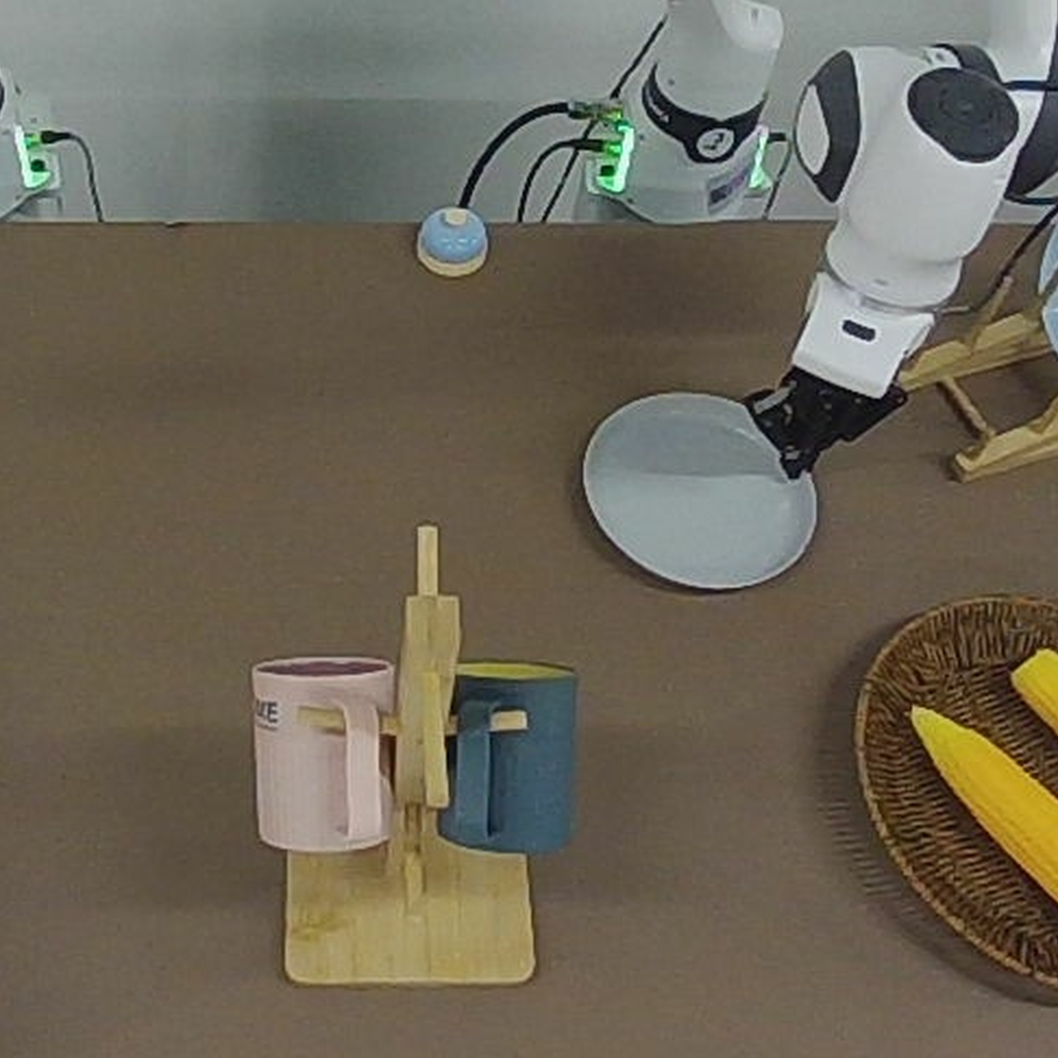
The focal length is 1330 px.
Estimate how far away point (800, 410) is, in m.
1.002
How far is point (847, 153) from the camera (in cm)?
87.0
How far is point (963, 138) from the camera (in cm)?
79.5
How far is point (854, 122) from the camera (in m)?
0.865
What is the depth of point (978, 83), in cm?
81.3
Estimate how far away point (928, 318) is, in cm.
89.0
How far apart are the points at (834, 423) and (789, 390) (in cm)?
5.6
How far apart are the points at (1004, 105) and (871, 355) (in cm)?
17.1
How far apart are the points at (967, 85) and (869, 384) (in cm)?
19.3
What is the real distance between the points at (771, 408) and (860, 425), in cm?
8.9
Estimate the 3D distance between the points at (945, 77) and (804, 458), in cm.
33.3
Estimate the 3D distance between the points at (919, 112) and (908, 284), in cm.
11.7
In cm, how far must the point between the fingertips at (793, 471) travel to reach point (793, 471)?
1.6
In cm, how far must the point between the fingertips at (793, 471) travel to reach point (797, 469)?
2.0
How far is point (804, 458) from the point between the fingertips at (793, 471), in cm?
3.5
